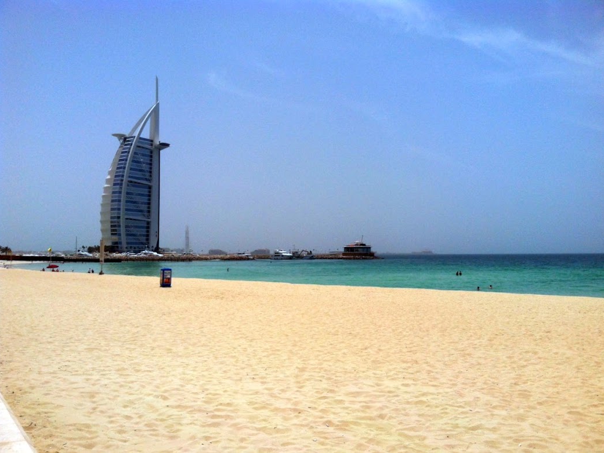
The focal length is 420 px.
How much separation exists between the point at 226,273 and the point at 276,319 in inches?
1629

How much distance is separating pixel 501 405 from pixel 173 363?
469 cm

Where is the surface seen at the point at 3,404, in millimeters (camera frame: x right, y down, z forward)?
(-2730, 1631, 3838)

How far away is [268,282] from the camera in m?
26.8

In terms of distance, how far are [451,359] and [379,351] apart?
4.11ft

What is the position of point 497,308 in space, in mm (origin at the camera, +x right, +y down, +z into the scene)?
(6731, 2830, 14479)

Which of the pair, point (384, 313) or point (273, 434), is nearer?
point (273, 434)

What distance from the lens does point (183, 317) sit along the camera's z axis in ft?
37.2

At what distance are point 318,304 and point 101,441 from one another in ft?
37.0

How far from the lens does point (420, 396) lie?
536 cm

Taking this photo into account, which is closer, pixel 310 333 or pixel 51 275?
pixel 310 333

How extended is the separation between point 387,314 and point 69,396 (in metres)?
9.44

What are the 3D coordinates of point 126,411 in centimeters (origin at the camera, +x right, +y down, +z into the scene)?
(-191, 201, 456)

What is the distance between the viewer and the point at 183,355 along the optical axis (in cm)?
709

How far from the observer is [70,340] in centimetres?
794

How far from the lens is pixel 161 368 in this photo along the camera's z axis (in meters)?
6.31

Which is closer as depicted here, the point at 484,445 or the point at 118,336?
the point at 484,445

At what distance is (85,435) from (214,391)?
5.62ft

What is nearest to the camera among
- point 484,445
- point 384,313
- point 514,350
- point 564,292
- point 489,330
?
point 484,445

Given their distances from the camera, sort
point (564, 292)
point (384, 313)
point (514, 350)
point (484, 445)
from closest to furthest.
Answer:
1. point (484, 445)
2. point (514, 350)
3. point (384, 313)
4. point (564, 292)

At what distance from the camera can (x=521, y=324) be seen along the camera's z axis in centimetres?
1112

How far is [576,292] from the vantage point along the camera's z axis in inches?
1084

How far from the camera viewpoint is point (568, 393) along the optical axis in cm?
559
